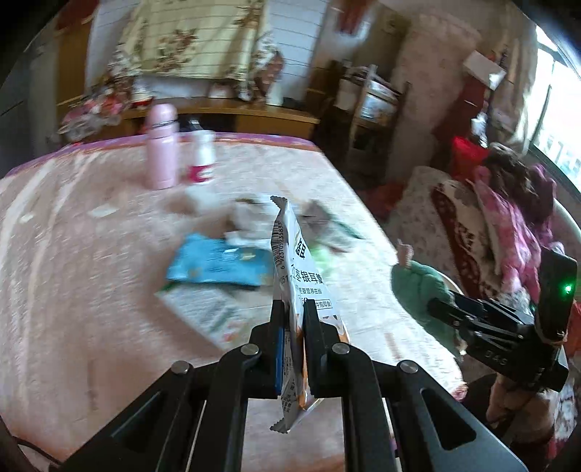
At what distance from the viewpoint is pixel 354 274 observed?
34.1cm

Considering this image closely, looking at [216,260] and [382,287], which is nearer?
[216,260]

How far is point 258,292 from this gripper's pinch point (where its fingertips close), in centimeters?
14.0

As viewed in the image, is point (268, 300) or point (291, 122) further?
point (291, 122)

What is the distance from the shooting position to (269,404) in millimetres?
187

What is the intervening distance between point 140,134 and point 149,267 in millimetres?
1339

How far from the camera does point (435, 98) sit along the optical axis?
43.16 inches

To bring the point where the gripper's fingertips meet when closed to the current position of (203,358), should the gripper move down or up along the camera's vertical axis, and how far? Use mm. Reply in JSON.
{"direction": "down", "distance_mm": 81}

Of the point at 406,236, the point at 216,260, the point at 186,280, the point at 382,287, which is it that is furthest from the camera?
the point at 406,236

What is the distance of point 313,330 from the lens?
0.282 feet

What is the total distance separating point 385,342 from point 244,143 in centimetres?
62.6

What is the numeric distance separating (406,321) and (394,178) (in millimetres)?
1548

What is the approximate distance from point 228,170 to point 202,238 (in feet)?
0.881

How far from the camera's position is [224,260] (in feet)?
0.837

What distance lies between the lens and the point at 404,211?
0.992 meters

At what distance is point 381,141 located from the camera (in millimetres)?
1398

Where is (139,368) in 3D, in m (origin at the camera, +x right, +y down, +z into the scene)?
(-0.159, 0.127, 0.172)

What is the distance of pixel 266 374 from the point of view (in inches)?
2.59

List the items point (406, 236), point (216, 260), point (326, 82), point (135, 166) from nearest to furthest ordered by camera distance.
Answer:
point (216, 260) < point (135, 166) < point (406, 236) < point (326, 82)

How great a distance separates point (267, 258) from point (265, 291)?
0.139ft

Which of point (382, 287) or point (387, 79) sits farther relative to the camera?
point (387, 79)

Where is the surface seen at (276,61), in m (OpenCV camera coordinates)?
(-0.089, -1.245, 1.090)

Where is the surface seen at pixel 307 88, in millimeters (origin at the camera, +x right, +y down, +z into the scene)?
(140, -1246, 1391)

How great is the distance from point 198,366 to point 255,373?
0.174 metres

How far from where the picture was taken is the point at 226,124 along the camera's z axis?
125.9 centimetres

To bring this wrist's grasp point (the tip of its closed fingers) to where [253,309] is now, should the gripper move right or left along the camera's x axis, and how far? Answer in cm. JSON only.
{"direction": "left", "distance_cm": 4.0}

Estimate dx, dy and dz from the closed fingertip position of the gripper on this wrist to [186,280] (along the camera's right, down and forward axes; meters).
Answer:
(-0.111, -0.001, 0.092)
